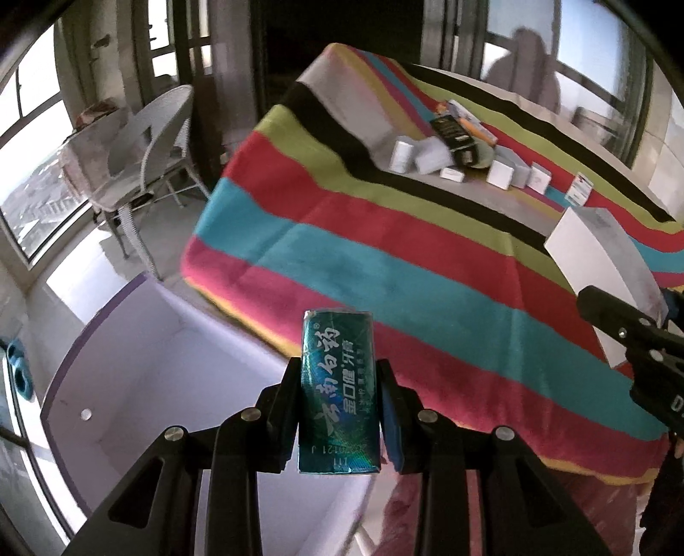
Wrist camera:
What's the 3D distance the teal toothpaste box @ (x=338, y=389) to the white bin @ (x=163, y=364)? Answer: 29 cm
Does the gap between the lens and the teal toothpaste box @ (x=338, y=389) exceed 11 cm? Answer: no
Depth of the white bin @ (x=163, y=364) from the viewer? Answer: 27 cm
Point (x=345, y=126) — depth? Answer: 26 cm
